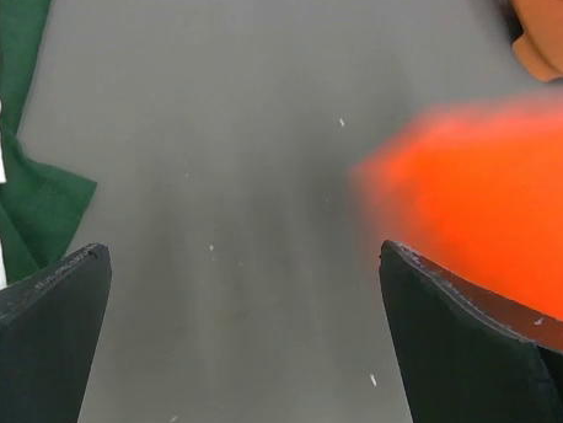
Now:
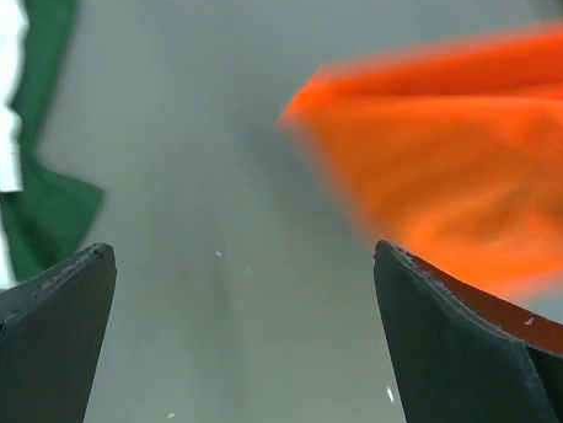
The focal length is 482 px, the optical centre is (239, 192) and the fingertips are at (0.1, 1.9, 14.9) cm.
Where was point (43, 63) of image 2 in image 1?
[22, 40]
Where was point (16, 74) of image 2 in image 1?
out of view
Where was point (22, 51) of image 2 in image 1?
out of view
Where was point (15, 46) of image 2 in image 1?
out of view
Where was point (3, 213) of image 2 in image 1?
out of view
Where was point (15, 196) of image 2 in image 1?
out of view
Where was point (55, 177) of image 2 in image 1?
[43, 168]
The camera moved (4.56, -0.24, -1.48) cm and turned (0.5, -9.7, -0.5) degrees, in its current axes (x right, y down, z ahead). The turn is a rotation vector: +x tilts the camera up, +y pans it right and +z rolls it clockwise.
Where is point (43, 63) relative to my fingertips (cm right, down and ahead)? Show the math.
Same point in image 1: (22, 40)
Lens distortion: small
With the camera's turn undone = (22, 40) rotated by (-0.5, 9.7, 0.5) degrees = (116, 52)
Shift in x = 116 − 43 = 73 px
Pixels from centre = 116 − 239 = -123 px
Depth = (focal length × move right − pixels from centre × move ahead) ÷ shift = (482 × 4.56 − (-123) × (-1.48)) ÷ 73 = (2197.92 − 182.04) ÷ 73 = 2015.88 ÷ 73 = 27.6 cm
Right of the camera ≈ -11.4 cm
Down from the camera ≈ -7.5 cm
Offset = (right, down, depth) − fingertips = (-11.4, -7.5, 27.6) − (0.1, 1.9, 14.9) = (-11.5, -9.4, 12.7) cm
Between the fingers? no
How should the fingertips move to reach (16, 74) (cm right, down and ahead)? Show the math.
Same point in image 1: out of view, so can't triangulate
Depth ≈ 26.2 cm
Right of the camera ≈ -12.3 cm
Down from the camera ≈ -6.5 cm
Offset = (right, down, depth) − fingertips = (-12.3, -6.5, 26.2) − (0.1, 1.9, 14.9) = (-12.4, -8.4, 11.3) cm
Between the fingers? no
